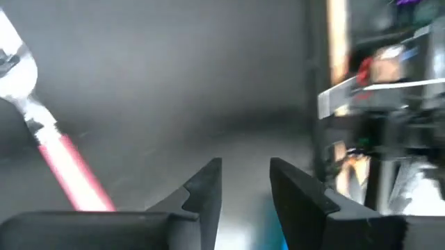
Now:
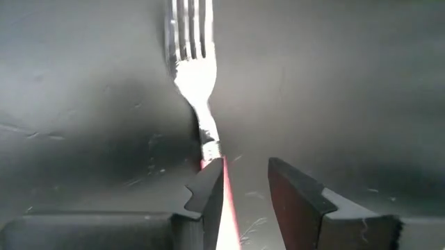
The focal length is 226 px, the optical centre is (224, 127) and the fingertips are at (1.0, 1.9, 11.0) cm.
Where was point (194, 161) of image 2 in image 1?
[33, 145]
